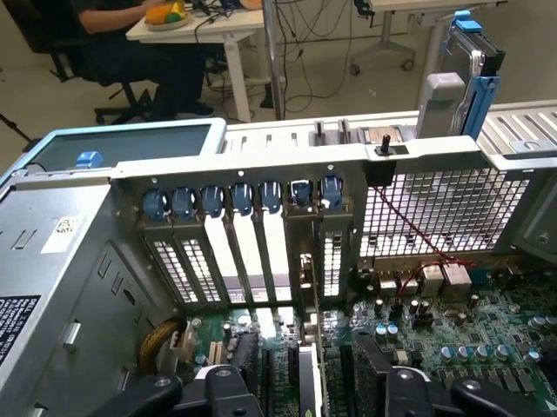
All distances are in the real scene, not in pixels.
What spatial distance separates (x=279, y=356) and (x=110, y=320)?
13.4 centimetres

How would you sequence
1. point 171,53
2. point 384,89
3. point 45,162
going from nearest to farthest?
point 45,162, point 171,53, point 384,89

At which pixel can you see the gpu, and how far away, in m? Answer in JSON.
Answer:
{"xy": [311, 376], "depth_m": 0.190}

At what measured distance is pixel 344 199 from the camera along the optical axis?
23.8cm

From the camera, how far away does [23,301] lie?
15.4cm

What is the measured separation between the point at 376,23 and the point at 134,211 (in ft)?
9.447

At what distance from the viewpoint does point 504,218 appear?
26.0cm

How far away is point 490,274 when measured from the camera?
0.302 meters

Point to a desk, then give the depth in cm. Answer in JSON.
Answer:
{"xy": [202, 34], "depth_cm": 141.3}

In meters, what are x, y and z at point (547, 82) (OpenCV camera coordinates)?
(1.198, -0.577, 1.502)

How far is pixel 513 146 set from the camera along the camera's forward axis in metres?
0.223

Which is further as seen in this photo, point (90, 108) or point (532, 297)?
point (90, 108)

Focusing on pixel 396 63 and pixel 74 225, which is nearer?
pixel 74 225

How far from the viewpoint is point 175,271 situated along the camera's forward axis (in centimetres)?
27.1

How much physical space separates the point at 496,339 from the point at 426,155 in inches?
6.79

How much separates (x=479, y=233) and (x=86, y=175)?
0.951 feet

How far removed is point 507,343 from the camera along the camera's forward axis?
26.5 cm

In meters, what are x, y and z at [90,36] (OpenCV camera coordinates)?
(-1.014, -0.956, 1.836)

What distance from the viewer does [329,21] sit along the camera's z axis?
95.52 inches
